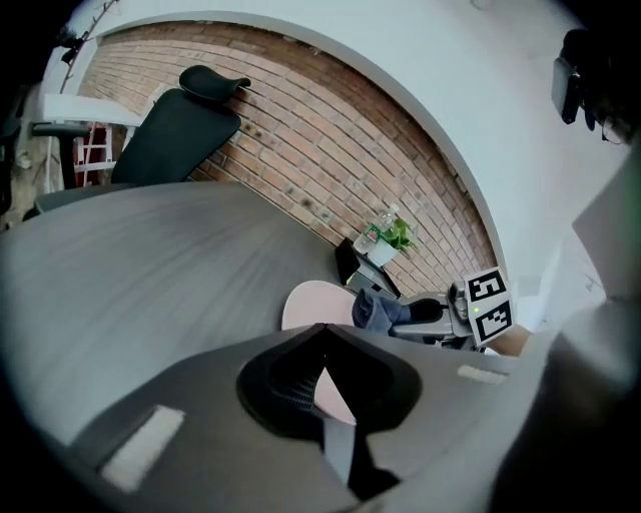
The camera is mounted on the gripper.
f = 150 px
closer to camera (pixel (401, 217) vs the plate seen at (306, 305)): the plate seen at (306, 305)
distance from pixel (443, 312) to the plate seen at (306, 305): 22.8 cm
farther item, pixel (299, 205) vs pixel (443, 312): pixel (299, 205)
straight-line distance pixel (203, 282) to the cloth seen at (369, 311): 24.6 cm
